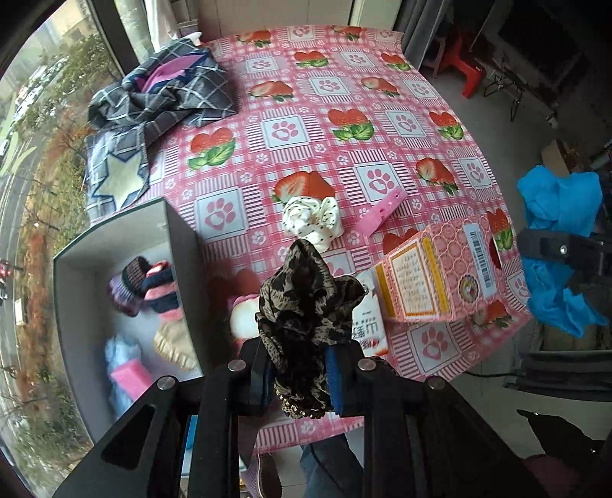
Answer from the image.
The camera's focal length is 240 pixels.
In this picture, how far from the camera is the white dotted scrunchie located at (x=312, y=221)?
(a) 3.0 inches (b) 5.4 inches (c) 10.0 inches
c
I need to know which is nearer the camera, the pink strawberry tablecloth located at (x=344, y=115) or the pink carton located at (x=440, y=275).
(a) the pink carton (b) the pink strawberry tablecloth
a
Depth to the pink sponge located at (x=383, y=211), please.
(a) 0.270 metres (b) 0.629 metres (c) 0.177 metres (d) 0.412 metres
a
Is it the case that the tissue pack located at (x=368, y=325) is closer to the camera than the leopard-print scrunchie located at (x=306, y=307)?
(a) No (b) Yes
a
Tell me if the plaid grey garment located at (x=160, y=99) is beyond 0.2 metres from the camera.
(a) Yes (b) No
a
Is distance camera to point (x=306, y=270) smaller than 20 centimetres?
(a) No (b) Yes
b
